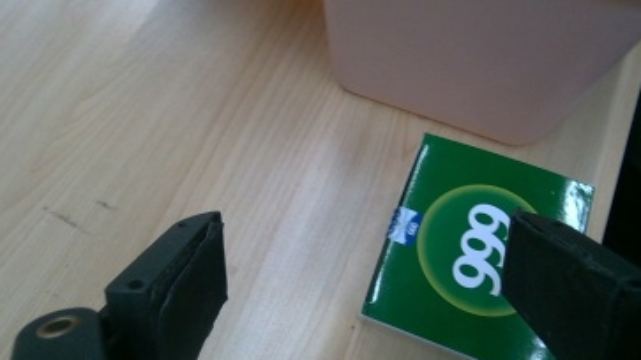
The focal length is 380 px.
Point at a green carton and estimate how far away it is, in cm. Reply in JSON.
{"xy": [435, 297], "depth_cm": 15.1}
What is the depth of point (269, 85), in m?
0.278
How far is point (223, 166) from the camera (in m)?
0.261
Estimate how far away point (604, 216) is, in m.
0.232
